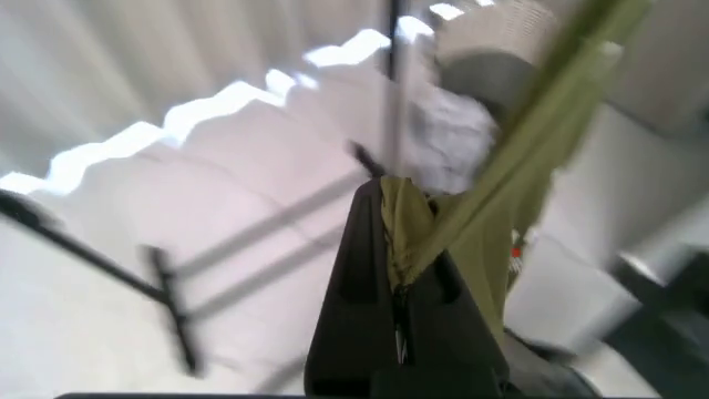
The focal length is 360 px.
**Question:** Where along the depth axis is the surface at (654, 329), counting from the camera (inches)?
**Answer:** 17.1 in.

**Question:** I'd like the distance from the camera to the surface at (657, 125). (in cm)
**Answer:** 122.2 cm.

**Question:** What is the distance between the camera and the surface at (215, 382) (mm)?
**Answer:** 869 mm.

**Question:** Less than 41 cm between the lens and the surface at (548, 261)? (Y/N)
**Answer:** N.

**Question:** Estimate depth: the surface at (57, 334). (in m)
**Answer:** 0.954 m.

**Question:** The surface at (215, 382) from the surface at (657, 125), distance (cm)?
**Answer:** 159.0 cm.

